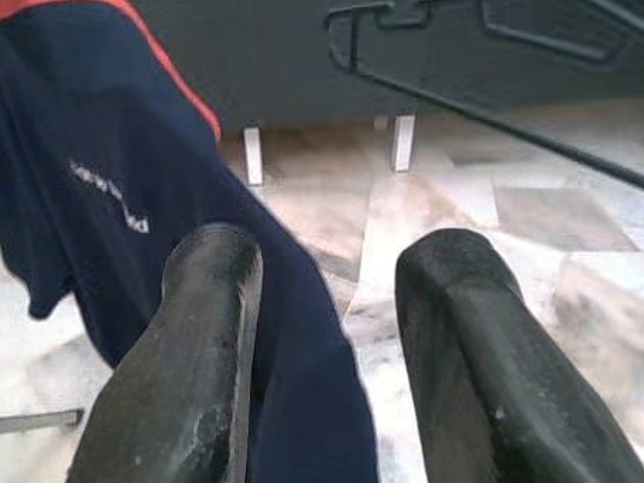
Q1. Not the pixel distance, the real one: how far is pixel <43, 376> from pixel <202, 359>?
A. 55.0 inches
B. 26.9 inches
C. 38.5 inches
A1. C

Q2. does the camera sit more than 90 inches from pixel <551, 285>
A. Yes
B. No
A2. B

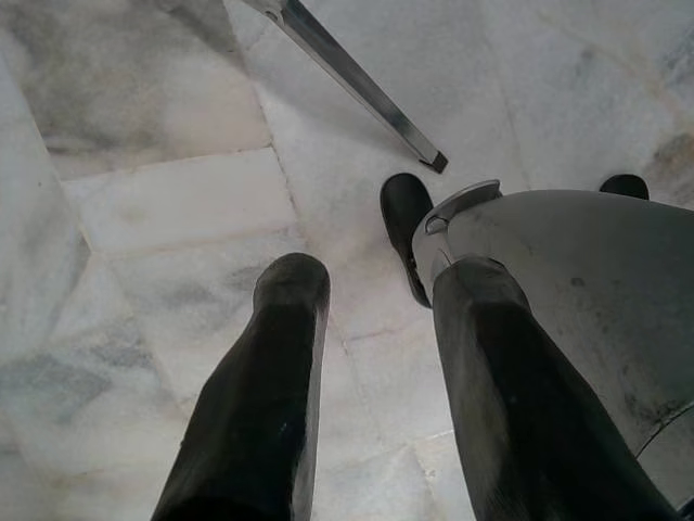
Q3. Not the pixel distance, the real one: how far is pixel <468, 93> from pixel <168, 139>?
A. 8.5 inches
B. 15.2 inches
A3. B

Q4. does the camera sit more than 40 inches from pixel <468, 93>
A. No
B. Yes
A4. A

